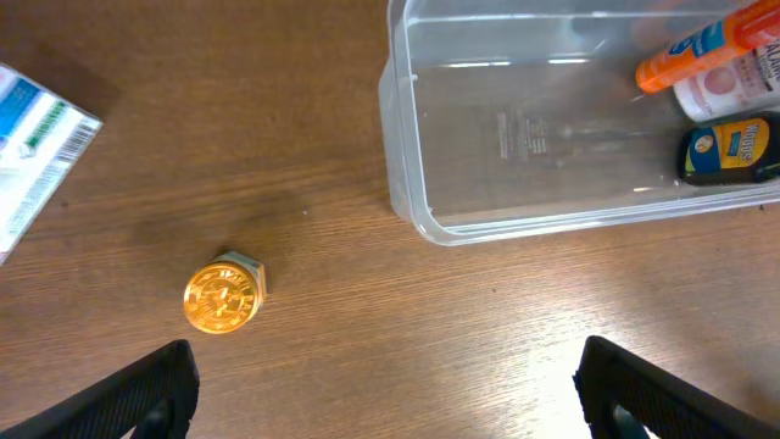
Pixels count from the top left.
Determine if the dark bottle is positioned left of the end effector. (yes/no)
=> No
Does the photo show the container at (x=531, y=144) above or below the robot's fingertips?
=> In the photo, the container at (x=531, y=144) is above the robot's fingertips.
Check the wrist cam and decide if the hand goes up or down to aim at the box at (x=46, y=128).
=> Go up.
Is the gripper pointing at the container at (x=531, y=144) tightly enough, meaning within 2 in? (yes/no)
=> No
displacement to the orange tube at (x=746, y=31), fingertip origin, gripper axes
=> About 8.8 in to the right, 2.8 in up and 8.1 in forward.
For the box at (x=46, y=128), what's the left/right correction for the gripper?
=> Something like 7.7 in to the left.
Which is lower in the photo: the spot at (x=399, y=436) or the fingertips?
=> In the photo, the spot at (x=399, y=436) appears lower than the fingertips.
